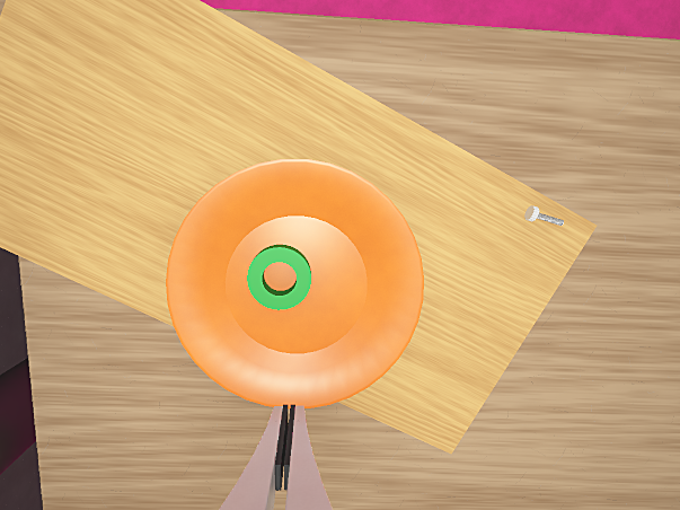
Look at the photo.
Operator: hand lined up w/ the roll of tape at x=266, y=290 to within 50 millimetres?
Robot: yep
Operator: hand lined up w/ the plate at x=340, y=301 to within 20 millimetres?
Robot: nope
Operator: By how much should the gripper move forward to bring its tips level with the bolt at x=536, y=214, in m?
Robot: About 0.244 metres along the axis.
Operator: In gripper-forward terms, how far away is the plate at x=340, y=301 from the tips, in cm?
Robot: Estimated 25.0 centimetres.
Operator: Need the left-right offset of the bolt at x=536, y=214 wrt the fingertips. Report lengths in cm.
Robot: Just about 21.8 centimetres to the right.
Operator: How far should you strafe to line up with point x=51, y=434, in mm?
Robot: Maybe 265 millimetres to the left.
